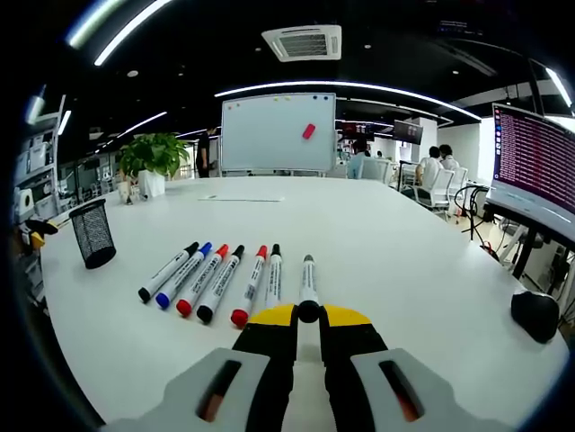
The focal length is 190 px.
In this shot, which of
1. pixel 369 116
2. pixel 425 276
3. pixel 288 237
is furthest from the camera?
pixel 369 116

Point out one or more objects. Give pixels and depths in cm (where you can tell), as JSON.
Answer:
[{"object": "white desk", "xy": [423, 261], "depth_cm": 22.9}, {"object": "whiteboard", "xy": [277, 132], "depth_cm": 128.6}, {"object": "seventh marker", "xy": [308, 281]}, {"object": "mesh pen holder", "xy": [94, 232]}]

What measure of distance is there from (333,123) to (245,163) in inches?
28.86

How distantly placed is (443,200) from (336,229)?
3.005 meters

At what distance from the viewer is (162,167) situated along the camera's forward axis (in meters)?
0.632

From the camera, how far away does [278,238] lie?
30.6 cm

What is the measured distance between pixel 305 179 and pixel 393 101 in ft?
17.609

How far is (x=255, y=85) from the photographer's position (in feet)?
11.115

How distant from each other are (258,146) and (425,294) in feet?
4.653

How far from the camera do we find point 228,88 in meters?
3.320

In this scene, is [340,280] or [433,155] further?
[433,155]

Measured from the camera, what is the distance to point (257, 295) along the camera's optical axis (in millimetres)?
174

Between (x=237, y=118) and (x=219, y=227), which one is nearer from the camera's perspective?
(x=219, y=227)

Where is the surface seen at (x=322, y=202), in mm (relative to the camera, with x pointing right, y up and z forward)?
(57, 49, 534)

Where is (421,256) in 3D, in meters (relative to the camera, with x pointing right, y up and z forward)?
(0.181, -0.056, 0.241)

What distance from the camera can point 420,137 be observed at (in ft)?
8.995

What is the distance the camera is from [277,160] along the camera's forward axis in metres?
1.362

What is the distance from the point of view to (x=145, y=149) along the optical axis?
1.804 ft
